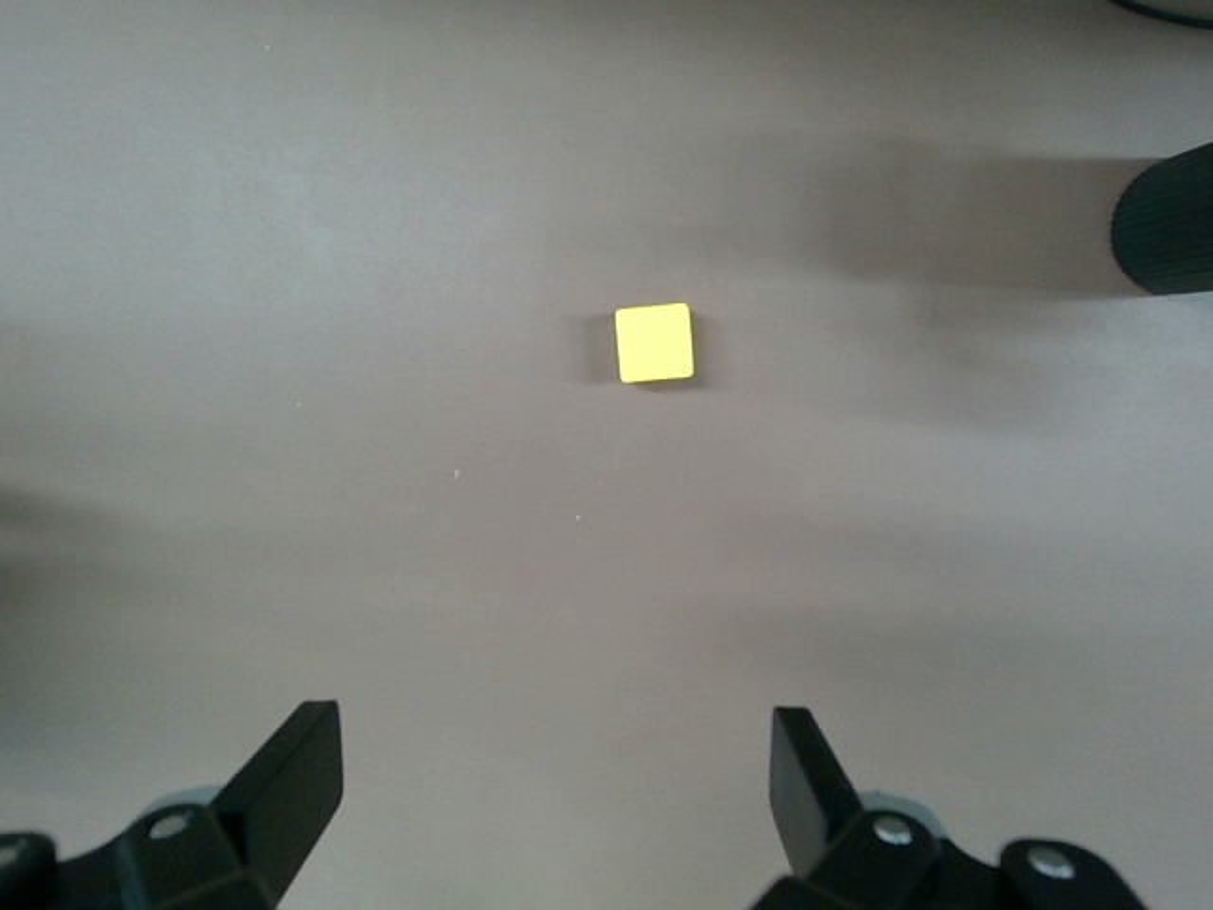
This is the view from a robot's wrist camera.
### Should a gripper that must stay clear of the black cylinder seen at 1160,226 avoid moving left from the yellow block seen at 656,344, as seen by the camera?
no

### Taking horizontal pixel position as a number rising toward the right, does the black cylinder seen at 1160,226 score higher than the yellow block seen at 656,344?
yes

